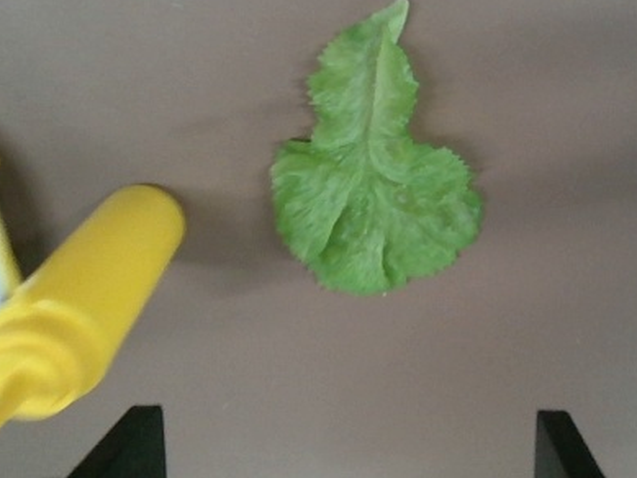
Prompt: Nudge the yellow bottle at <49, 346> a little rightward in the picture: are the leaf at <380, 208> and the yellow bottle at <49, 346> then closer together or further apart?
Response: Closer together

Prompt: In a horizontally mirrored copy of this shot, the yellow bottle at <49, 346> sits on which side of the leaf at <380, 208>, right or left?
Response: Right

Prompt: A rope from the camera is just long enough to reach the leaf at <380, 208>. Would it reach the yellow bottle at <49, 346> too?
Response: Yes

